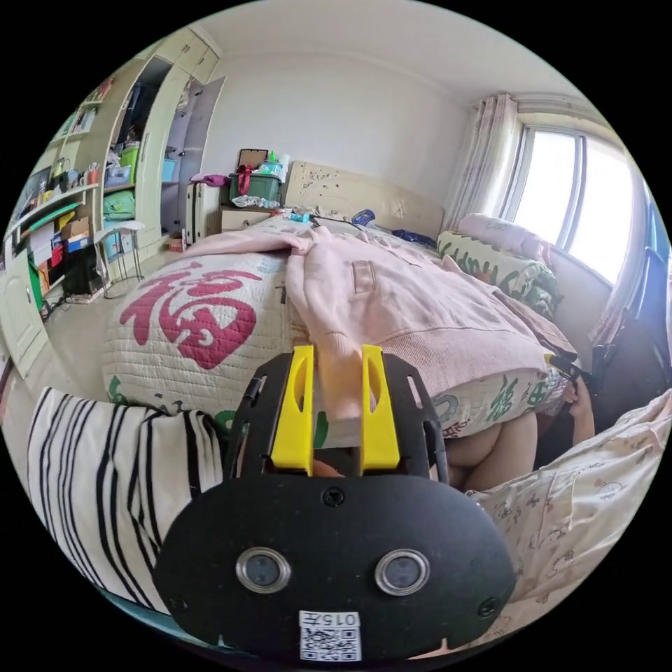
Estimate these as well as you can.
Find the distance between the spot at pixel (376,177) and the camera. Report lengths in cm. Somewhere near 252.7 cm.
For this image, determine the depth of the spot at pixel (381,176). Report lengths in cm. I'd say 252.3 cm.
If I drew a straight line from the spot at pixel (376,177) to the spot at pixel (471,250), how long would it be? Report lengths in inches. I get 85.1 in.
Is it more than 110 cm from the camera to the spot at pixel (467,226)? Yes
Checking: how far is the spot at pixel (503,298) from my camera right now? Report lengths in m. I'd say 0.934 m.
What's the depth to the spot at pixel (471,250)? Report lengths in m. The camera is 1.573 m from the spot at pixel (471,250).
